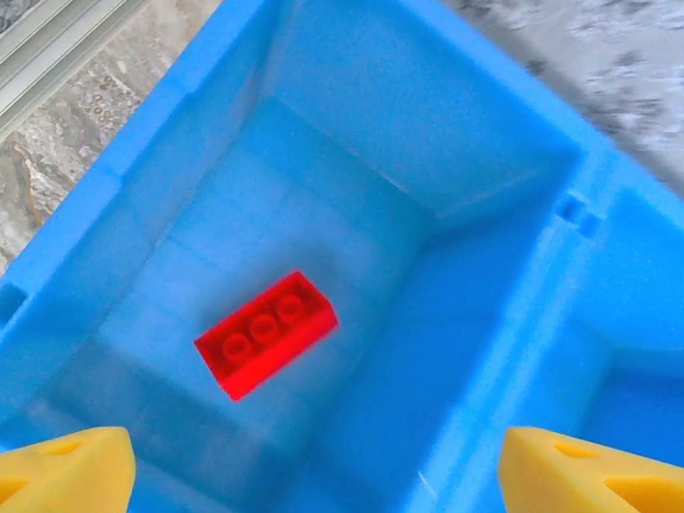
How much more forward travel do the fingers need to be level with the red brick, in cm?
Answer: 11.7
My fingers need to get to the metal rail. Left or right, up or down, forward or back, by how much each, in cm? Use signs: + is right and up and forward.
Answer: -17.5, 6.8, 22.9
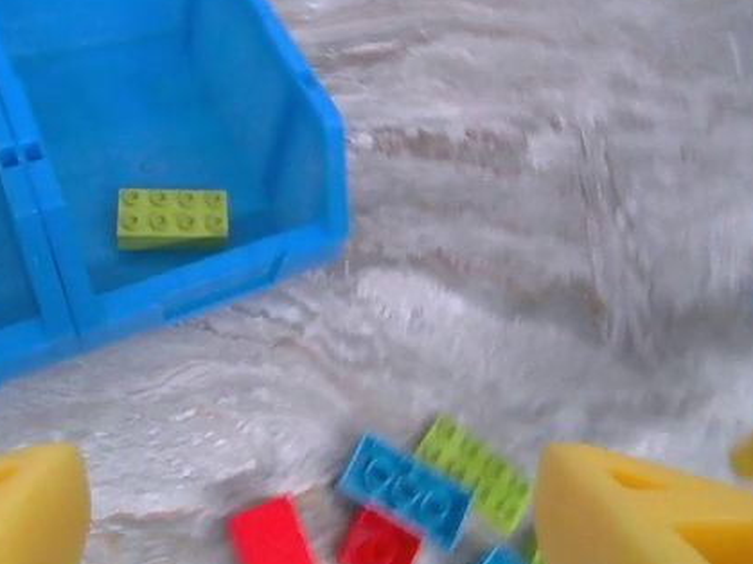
How much more forward travel do the fingers need to be level with the lime green brick at (171, 218), in cm?
Answer: 30.5
My fingers need to get to the red brick at (272, 548). Left or right, up or down, forward or back, by how much each, in cm? Use signs: + is right and up and forward.
Answer: -1.6, -20.4, 15.7
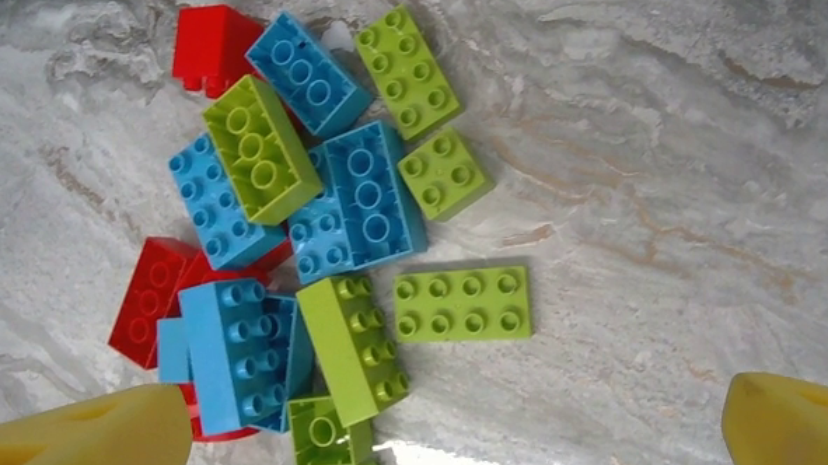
How much more forward travel do the fingers need to be level with the legos at (303, 240), in cm?
Answer: 15.8
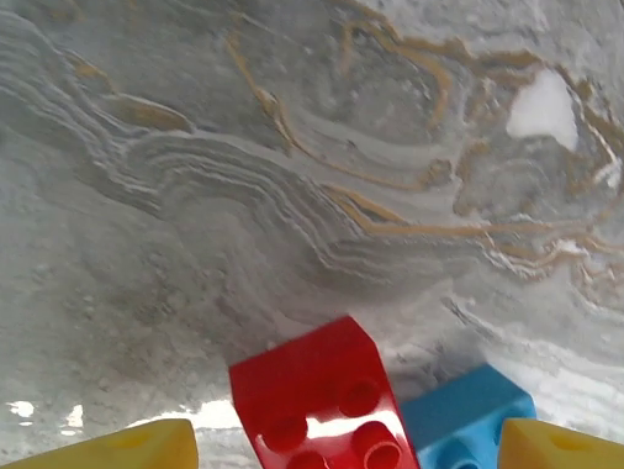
How much more forward travel do the fingers need to be level with the red brick at (334, 441), in cm?
Answer: 0.8
